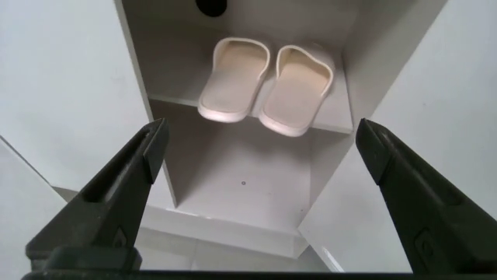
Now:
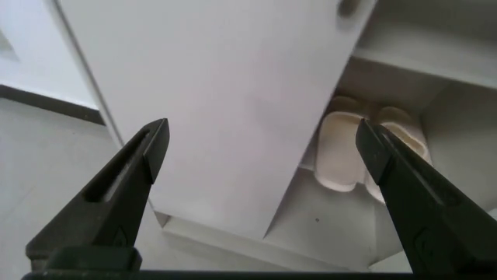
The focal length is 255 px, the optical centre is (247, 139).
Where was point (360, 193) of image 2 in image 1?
[296, 153]
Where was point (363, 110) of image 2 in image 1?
[272, 47]
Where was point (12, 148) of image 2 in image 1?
out of view
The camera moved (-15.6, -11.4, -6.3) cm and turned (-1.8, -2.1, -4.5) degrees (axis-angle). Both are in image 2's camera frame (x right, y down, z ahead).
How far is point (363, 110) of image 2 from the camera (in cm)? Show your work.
Same point in image 1: (272, 47)
Lens distortion: small
Corrected for the turn = (272, 47) rotated by (1.8, 2.1, 4.5) degrees = (289, 40)
Disparity in x = 289 − 363 = -74 px
Pixels from centre = 289 − 247 = 42 px
Depth = (focal length × move right − pixels from centre × move ahead) ÷ disparity = (255 × (-15.6) − 42 × (-6.3)) ÷ (-74) = (-3978 − (-264.6)) ÷ (-74) = -3713.4 ÷ (-74) = 50.2 cm
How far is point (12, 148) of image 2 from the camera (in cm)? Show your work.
Same point in image 1: out of view, so can't triangulate
Depth ≈ 81.8 cm
